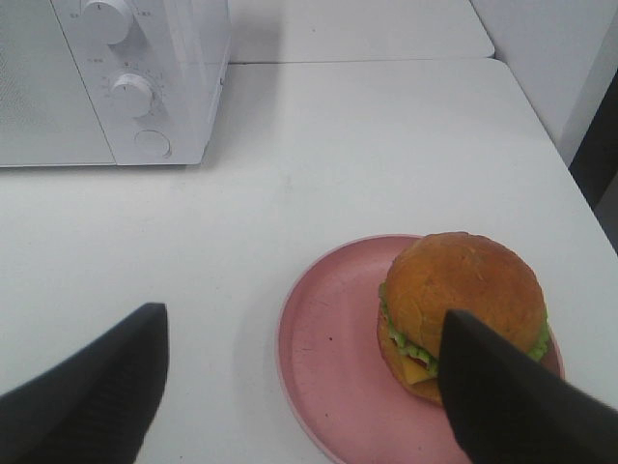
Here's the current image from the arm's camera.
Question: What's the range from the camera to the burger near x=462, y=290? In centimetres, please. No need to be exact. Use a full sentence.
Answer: From where the picture was taken, the burger near x=462, y=290 is about 26 cm away.

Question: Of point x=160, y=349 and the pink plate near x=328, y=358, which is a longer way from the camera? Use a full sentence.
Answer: When point x=160, y=349 and the pink plate near x=328, y=358 are compared by camera distance, the farther is the pink plate near x=328, y=358.

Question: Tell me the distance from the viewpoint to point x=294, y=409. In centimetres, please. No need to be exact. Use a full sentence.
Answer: Point x=294, y=409 has a depth from the camera of 31 cm.

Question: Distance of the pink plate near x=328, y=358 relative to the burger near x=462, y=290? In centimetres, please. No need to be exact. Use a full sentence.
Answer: The pink plate near x=328, y=358 lies at a distance from the burger near x=462, y=290 of about 13 cm.

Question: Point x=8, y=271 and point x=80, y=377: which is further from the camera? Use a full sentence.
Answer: Comparing point x=80, y=377 and point x=8, y=271, the more distant object is point x=8, y=271.

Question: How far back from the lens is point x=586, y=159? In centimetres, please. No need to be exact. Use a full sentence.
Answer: The estimated depth of point x=586, y=159 from the camera is 53 cm.

